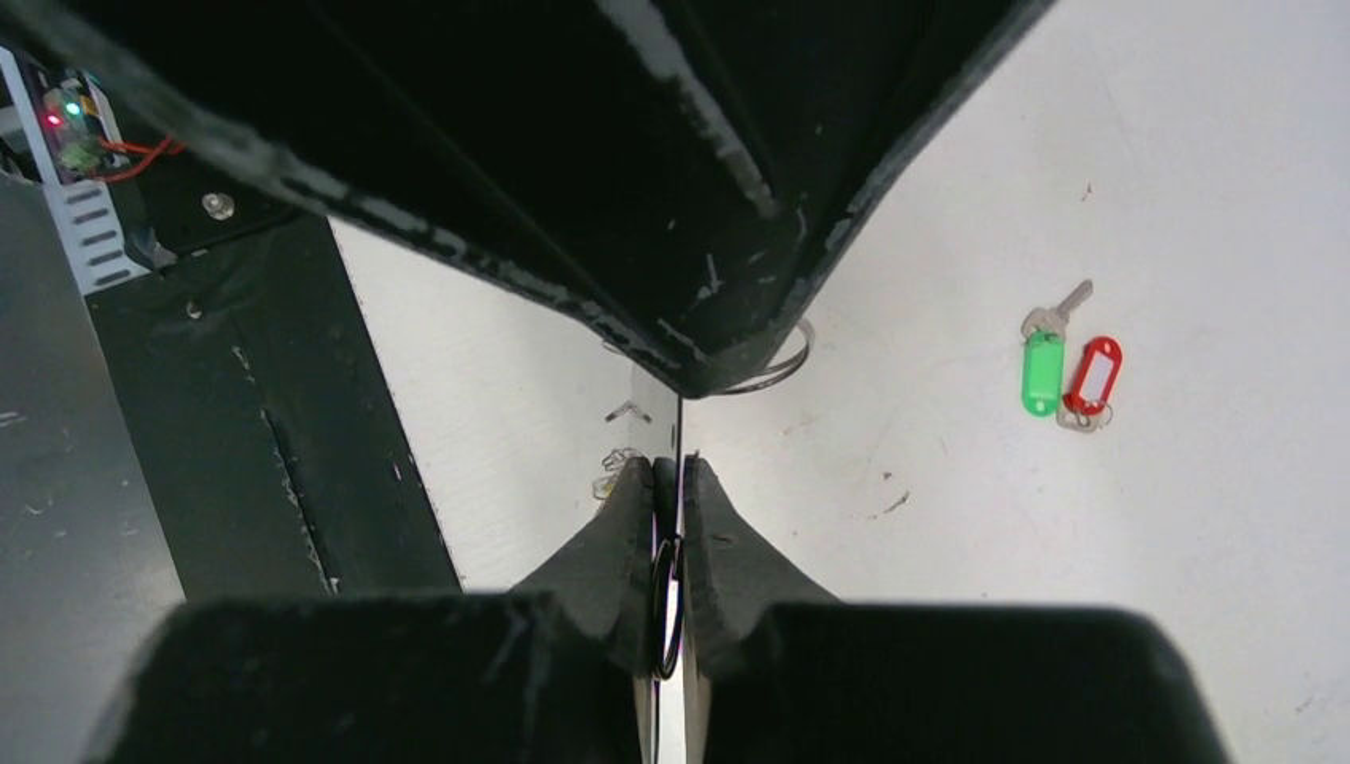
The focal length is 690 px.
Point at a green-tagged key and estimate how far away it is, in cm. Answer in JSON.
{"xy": [1043, 358], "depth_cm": 38.4}
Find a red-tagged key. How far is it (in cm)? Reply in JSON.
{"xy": [1094, 378], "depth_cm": 38.7}
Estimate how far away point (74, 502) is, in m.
0.341
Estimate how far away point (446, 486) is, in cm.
35.9
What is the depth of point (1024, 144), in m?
0.399
